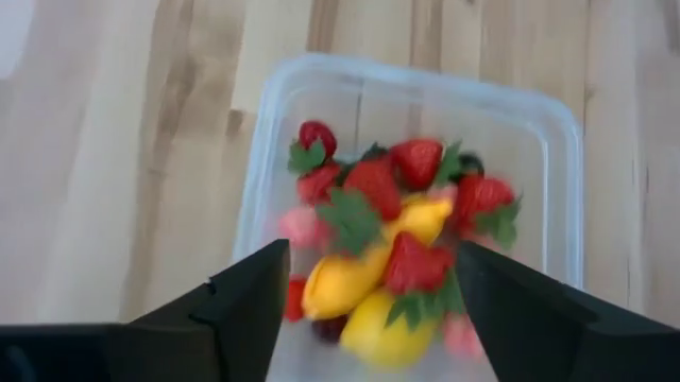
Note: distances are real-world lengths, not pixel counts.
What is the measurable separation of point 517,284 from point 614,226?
0.22 meters

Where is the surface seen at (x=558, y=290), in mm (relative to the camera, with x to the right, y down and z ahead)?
(45, 20, 71)

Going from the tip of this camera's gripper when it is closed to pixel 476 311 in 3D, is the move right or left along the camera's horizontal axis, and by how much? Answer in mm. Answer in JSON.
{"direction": "right", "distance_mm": 26}

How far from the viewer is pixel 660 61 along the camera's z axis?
0.856 feet

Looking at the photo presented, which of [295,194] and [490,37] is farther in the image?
[490,37]

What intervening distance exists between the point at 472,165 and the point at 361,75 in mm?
90

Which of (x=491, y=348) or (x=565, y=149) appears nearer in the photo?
(x=491, y=348)

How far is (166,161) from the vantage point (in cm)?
19.5

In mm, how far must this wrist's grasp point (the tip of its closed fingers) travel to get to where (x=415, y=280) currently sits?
73

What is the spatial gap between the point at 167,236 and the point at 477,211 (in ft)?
0.58

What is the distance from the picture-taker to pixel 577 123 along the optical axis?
242 mm

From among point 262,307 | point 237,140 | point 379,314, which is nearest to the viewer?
point 262,307

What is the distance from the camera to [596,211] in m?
0.23

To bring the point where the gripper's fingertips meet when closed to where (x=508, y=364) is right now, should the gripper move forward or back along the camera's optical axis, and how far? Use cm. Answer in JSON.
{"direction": "back", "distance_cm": 3.1}

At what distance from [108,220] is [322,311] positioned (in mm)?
127

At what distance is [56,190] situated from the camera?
18.5 centimetres

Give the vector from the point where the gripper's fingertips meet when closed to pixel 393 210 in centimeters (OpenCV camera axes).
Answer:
(1.7, -1.1, 7.4)

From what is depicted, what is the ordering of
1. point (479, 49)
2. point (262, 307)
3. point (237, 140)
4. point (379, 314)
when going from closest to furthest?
point (262, 307) → point (379, 314) → point (237, 140) → point (479, 49)

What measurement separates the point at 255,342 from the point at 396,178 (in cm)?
14.9

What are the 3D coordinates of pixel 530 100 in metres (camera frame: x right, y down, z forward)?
(0.131, -0.067, 0.238)

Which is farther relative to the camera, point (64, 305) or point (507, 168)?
point (507, 168)

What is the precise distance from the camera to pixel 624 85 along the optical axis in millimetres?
253

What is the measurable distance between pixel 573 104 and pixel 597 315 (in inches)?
9.27

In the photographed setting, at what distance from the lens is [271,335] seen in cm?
8.8

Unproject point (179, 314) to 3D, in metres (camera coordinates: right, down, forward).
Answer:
(-0.029, 0.021, 0.061)

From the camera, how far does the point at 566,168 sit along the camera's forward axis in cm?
23.4

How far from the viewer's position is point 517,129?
0.23 meters
